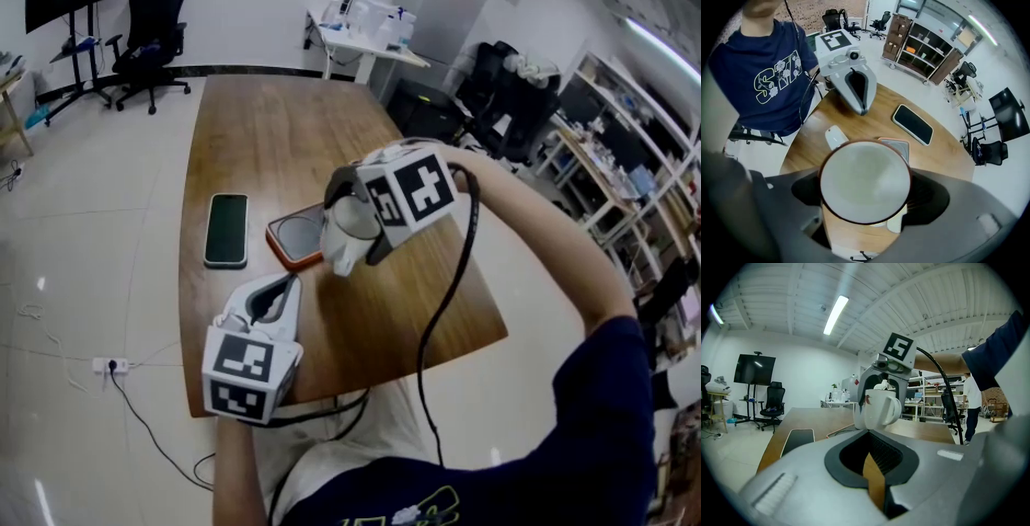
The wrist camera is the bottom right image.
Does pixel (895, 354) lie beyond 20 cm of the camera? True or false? False.
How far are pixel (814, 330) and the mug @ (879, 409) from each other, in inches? 127.9
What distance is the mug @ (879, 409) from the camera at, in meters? 0.158
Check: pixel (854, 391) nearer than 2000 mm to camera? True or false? False.
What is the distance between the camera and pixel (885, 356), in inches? 6.5
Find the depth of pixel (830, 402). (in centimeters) 146.3
